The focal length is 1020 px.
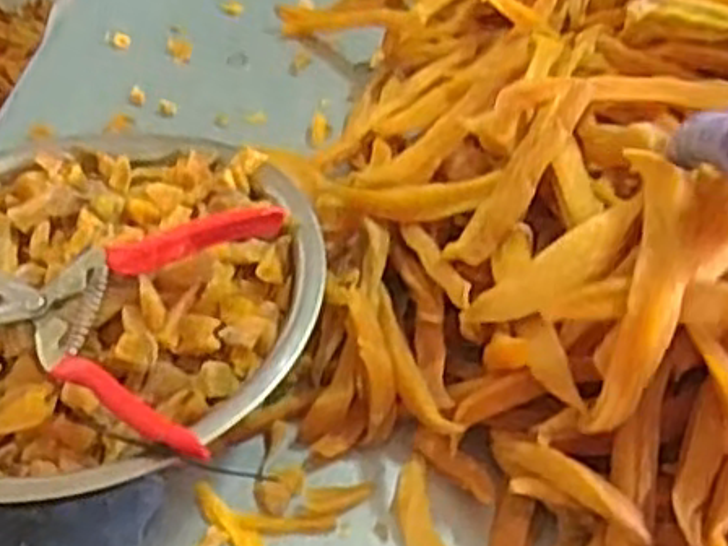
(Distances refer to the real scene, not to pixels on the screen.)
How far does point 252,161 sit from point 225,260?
0.247 ft

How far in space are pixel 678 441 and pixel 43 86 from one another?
52.2 cm

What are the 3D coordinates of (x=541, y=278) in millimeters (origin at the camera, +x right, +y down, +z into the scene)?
(88, 2, 510)

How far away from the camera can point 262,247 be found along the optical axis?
0.558 meters

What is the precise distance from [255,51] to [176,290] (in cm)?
33.9

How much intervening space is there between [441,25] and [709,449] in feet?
1.340

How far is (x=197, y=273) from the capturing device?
1.743 ft

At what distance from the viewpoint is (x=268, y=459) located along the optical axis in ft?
1.759

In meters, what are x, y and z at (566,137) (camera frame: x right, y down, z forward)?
(0.110, -0.075, 0.554)

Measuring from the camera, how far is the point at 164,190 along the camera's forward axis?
57.1cm

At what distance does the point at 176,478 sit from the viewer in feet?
1.746

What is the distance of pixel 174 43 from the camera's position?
2.636ft

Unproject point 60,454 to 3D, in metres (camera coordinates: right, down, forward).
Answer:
(-0.144, 0.085, 0.485)

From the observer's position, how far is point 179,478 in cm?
53.2

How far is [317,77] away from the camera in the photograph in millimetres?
771

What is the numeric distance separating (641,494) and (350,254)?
21.7 cm

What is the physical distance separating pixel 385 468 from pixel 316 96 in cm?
32.2

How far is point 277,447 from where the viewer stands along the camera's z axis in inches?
21.26
